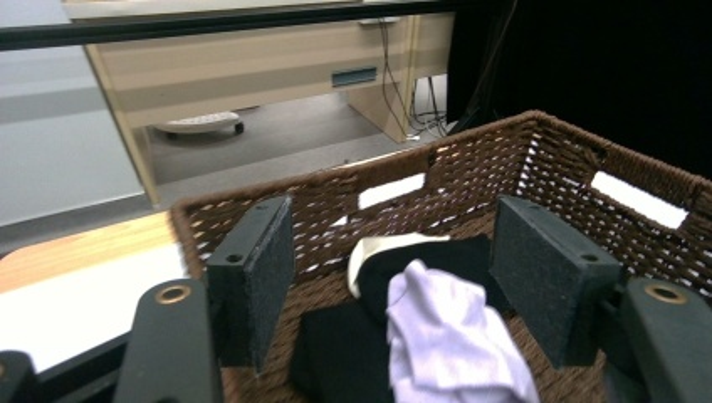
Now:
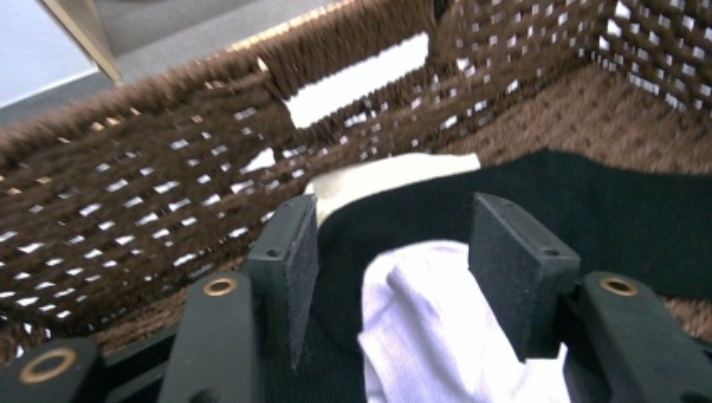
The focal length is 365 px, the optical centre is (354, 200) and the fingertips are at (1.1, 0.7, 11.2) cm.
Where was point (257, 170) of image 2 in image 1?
[338, 226]
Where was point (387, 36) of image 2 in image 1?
[406, 171]
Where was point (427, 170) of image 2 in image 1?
[422, 240]
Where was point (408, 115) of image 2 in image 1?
[412, 212]
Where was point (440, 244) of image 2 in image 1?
[430, 270]
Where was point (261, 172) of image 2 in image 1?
[339, 227]
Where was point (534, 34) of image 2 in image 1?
[478, 181]
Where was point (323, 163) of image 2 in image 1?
[369, 229]
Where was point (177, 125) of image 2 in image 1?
[314, 194]
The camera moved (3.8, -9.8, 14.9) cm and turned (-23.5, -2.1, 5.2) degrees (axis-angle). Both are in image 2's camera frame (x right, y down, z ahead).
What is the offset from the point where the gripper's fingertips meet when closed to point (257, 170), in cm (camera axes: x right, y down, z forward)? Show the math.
Same point in image 1: (338, 226)
Lens distortion: small
Without the rotation = (338, 226) rotated by (23.5, 2.1, -5.2) degrees = (346, 72)
Disparity in y = 72 - 170 = -98 px
Pixels from centre = 72 - 200 = -128 px
Depth = (focal length * move down - pixels from centre * move ahead) / disparity = (365 * (-9.8) - (-128) * 14.9) / (-98) = (-3577 - (-1907.2)) / (-98) = -1669.8 / (-98) = 17.0 cm
Right of the camera = (x - centre x) * depth / focal length = (257 - 354) * 17.0 / 365 = -4.5 cm
Down from the camera = (y - centre y) * depth / focal length = (170 - 200) * 17.0 / 365 = -1.4 cm
Offset = (right, down, depth) - fingertips = (-4.5, -1.4, 17.0) - (1.1, 0.7, 11.2) = (-5.6, -2.1, 5.8) cm
Between the fingers? no
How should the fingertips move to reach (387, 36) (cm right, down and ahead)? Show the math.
Same point in image 1: (406, 171)
Lens distortion: small
Without the rotation = (406, 171) rotated by (23.5, 2.1, -5.2) degrees = (417, -1)
Disparity in y = -1 - 36 = -37 px
Pixels from centre = -1 - 200 = -201 px
Depth = (focal length * move down - pixels from centre * move ahead) / disparity = (365 * (-9.8) - (-201) * 14.9) / (-37) = (-3577 - (-2994.9)) / (-37) = -582.1 / (-37) = 15.7 cm
Right of the camera = (x - centre x) * depth / focal length = (387 - 354) * 15.7 / 365 = 1.4 cm
Down from the camera = (y - centre y) * depth / focal length = (36 - 200) * 15.7 / 365 = -7.1 cm
Offset = (right, down, depth) - fingertips = (1.4, -7.1, 15.7) - (1.1, 0.7, 11.2) = (0.3, -7.8, 4.5) cm
Between the fingers? no
